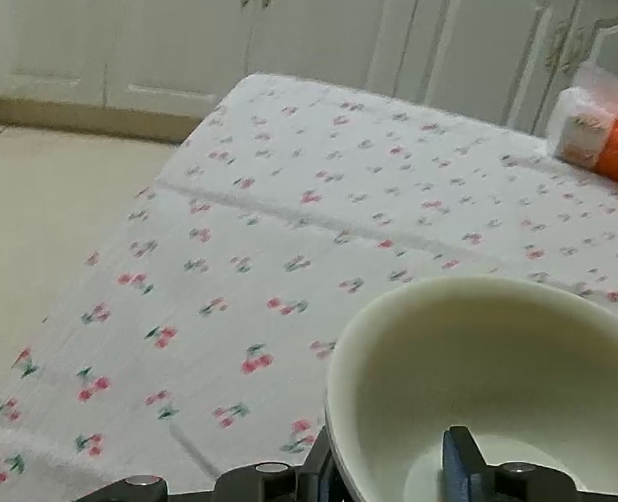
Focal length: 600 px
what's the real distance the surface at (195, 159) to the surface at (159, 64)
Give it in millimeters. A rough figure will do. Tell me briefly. About 1172 millimeters.
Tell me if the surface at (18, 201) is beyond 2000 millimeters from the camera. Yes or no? no
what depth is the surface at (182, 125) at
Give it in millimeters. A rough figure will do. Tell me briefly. Approximately 1478 millimeters.
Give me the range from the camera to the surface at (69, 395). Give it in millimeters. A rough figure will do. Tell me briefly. Approximately 209 millimeters.
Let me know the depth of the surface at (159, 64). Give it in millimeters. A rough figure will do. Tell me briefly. Roughly 1422 millimeters.
